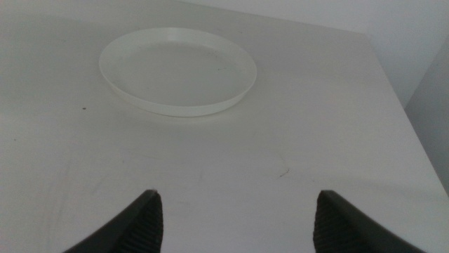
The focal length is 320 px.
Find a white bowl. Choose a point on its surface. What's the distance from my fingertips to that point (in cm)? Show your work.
Where the fingertips would meet: at (242, 210), depth ≈ 11.9 cm
White bowl: at (177, 69), depth ≈ 40.8 cm
Forward = object depth − fingertip depth = 40.8 − 11.9 = 28.9 cm
Right of the fingertips ≈ -6.7 cm
Down from the fingertips ≈ -10.4 cm
Distance = √(forward² + right² + down²) = √(28.9² + (-6.7)² + (-10.4)²) = 31.4 cm
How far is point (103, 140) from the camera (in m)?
0.304
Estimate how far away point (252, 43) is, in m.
0.497
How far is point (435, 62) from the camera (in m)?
0.601
